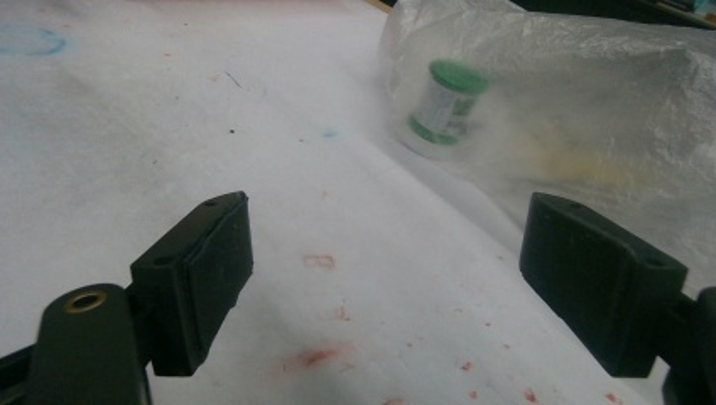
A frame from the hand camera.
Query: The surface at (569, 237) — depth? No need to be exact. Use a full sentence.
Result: The z-distance from the camera to the surface at (569, 237) is 8 cm.
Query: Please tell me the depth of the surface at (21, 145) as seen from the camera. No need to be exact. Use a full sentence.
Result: The surface at (21, 145) has a depth from the camera of 17 cm.
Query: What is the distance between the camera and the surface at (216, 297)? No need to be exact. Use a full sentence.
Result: Measured from the camera, the surface at (216, 297) is 8 cm away.
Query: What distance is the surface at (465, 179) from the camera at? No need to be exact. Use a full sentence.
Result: In this image, the depth of the surface at (465, 179) is roughly 24 cm.
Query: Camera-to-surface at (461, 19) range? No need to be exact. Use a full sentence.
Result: The surface at (461, 19) has a depth from the camera of 23 cm.
